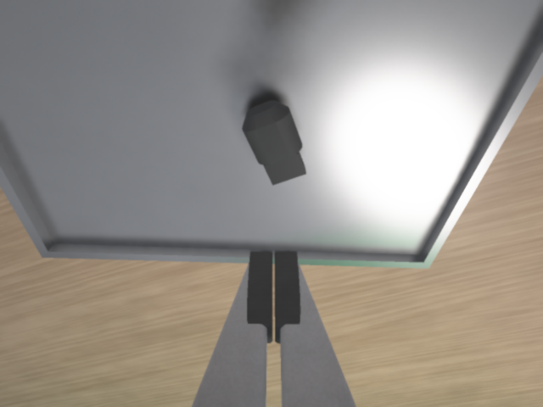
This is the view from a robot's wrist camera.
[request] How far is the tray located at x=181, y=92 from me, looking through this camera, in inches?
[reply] 6.3 in
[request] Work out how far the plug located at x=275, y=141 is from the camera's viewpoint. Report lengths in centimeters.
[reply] 15.7 cm
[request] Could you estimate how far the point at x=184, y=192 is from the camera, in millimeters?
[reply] 199 mm
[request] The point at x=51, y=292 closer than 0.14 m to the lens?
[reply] no
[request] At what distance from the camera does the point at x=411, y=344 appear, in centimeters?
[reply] 33.7 cm
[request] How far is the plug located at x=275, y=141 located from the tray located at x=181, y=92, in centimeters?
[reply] 5.6 cm
